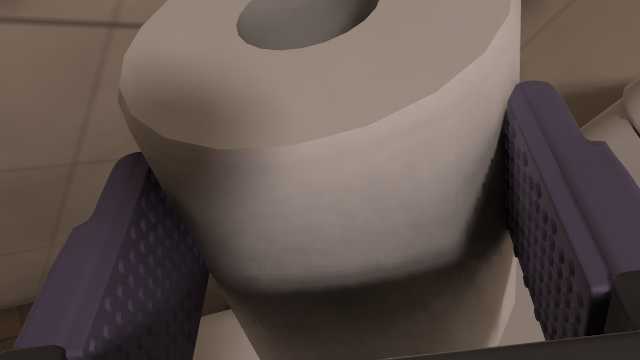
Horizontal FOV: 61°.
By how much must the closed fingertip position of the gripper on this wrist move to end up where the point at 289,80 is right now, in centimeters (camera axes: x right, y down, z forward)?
(-1.0, -1.9, -2.7)

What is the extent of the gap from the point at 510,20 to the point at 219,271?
82 mm

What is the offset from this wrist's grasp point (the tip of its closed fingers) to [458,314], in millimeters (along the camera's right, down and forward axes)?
(28, 31, -3)

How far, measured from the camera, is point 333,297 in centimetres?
11.3

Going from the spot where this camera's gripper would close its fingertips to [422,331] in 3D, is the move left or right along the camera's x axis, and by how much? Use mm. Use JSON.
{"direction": "right", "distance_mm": 19}

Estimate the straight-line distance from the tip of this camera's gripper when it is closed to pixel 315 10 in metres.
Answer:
0.050

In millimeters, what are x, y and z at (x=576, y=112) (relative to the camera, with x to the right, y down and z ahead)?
(280, -74, 598)

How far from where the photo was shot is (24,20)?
1.246 feet

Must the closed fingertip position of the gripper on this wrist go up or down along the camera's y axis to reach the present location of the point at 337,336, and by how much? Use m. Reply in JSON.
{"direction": "down", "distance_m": 0.035}

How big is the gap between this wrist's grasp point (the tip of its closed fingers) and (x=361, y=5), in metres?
0.047

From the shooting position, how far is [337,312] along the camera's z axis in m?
0.116

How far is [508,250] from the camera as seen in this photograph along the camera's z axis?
0.140 m

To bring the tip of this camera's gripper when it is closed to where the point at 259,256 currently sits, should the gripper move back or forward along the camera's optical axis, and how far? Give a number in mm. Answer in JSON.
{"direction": "back", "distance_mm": 23}

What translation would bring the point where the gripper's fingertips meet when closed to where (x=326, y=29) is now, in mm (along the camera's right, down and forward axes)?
(-2, -42, 21)

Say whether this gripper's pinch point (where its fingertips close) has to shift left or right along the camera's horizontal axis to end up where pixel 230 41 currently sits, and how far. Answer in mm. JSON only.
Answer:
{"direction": "left", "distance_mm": 24}

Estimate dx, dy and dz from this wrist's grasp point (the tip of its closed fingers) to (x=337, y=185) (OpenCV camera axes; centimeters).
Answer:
(-0.1, 0.1, -3.9)

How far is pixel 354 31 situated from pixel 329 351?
0.073m

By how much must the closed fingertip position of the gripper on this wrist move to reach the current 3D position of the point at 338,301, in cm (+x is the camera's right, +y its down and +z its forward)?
(0.0, 2.5, -1.8)

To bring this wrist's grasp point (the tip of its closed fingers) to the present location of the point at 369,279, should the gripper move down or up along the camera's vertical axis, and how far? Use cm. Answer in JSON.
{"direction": "down", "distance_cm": 2.0}

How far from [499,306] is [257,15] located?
0.099 m
